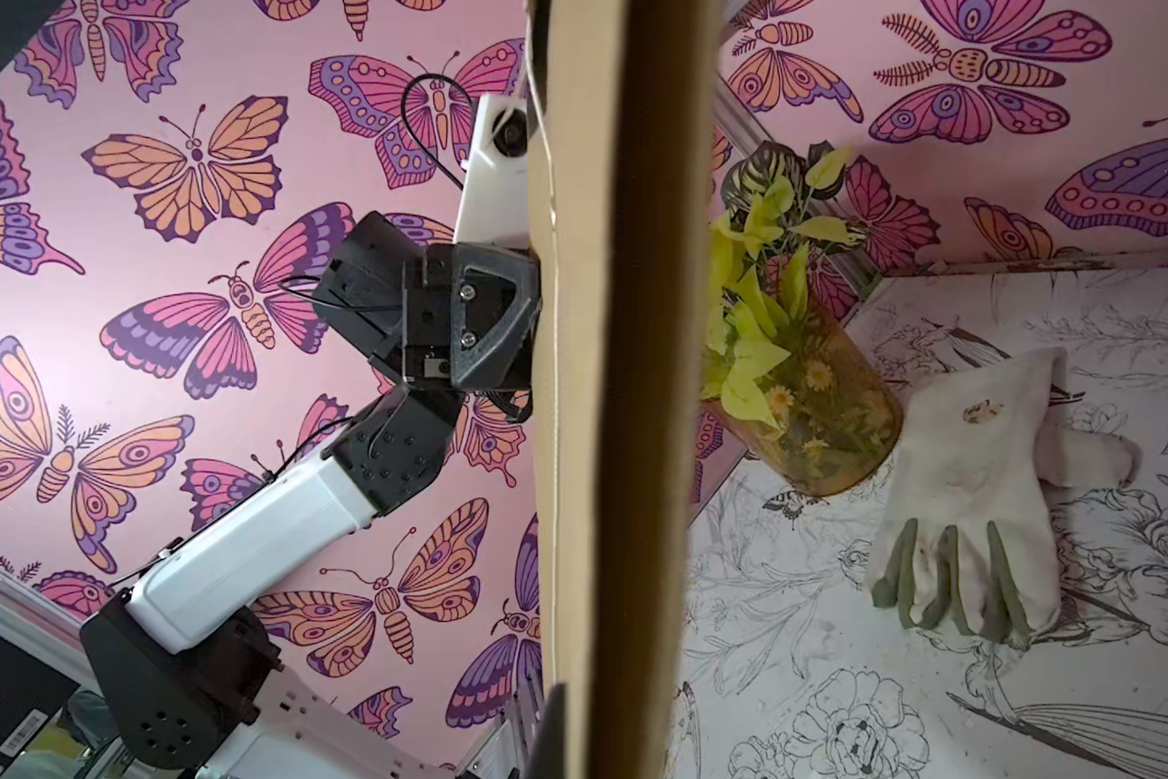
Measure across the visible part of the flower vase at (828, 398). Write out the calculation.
True size ≈ 13.8 cm
Endpoints: (766, 461), (867, 360)
Apparent size = √((867 − 766)² + (461 − 360)²) = 143 px
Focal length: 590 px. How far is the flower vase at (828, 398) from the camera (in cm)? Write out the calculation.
Distance = focal length × true size ÷ apparent size = 590 × 13.8 ÷ 143 = 56.9 cm
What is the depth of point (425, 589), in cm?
80.1
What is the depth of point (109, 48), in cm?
66.1
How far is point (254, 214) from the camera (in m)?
0.710
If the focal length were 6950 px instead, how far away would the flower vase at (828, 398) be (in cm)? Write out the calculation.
Distance = focal length × true size ÷ apparent size = 6950 × 13.8 ÷ 143 = 670.7 cm
